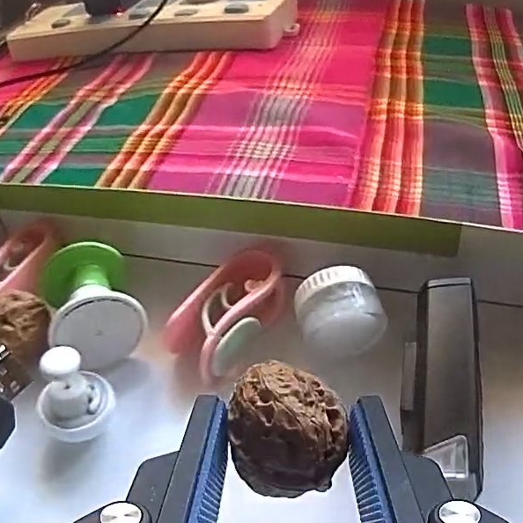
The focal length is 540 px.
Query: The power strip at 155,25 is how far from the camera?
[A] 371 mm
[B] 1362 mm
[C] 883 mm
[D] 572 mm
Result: A
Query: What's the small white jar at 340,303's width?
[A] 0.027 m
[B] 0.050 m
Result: A
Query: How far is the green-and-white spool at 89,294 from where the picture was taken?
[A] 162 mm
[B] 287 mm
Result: A
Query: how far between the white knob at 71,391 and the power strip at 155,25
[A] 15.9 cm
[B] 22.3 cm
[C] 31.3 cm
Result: C
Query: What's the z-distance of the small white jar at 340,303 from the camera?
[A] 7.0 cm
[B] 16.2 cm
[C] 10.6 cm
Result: B
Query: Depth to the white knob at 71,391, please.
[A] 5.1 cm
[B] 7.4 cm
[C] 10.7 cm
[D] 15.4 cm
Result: D
